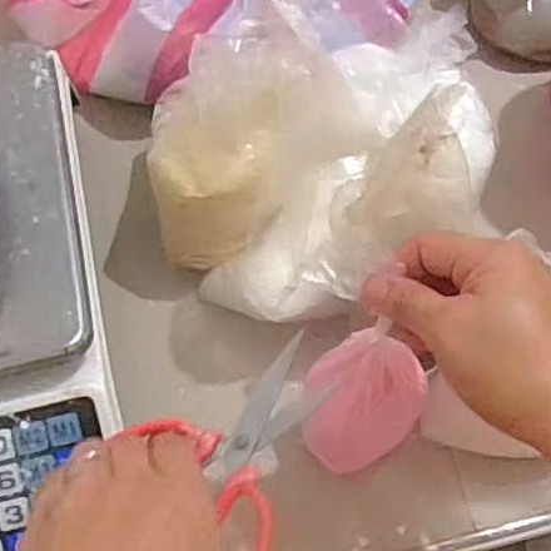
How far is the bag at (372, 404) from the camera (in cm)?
41.3
